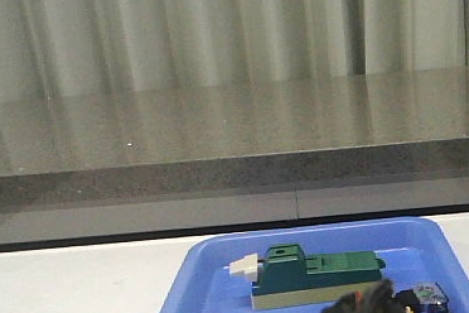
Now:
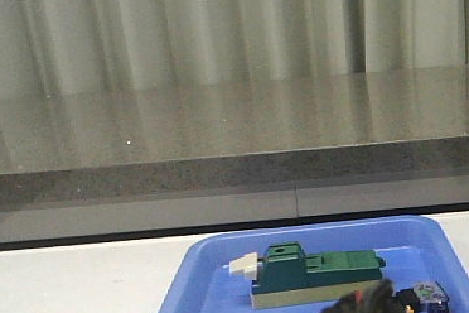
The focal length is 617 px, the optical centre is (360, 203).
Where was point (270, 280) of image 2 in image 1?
[270, 281]
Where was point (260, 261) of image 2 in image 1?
[260, 263]
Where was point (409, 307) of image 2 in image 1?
[408, 308]
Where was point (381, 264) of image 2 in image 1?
[381, 265]
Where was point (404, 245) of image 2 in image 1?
[403, 246]
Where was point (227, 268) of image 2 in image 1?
[227, 269]
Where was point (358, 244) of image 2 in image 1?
[358, 245]
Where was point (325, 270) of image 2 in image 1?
[326, 271]
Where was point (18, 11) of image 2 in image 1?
[18, 13]
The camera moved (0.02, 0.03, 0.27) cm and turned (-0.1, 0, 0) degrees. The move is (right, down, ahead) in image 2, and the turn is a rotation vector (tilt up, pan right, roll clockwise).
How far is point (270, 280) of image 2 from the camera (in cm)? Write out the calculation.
Match in image 1: (270, 281)
Lens distortion: small
With the camera's turn undone = (270, 281) rotated by (0.1, 0, 0) degrees = (270, 280)
Disparity in x = 270 - 270 = 0 px, too small to triangulate
Depth by eye ≈ 55.1 cm
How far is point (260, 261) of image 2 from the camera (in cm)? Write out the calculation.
Match in image 1: (260, 263)
Lens distortion: small
With the camera's turn undone = (260, 263) rotated by (0.1, 0, 0) degrees = (260, 262)
Disparity in y = 262 - 261 = 1 px, too small to triangulate
Depth by eye ≈ 56.4 cm
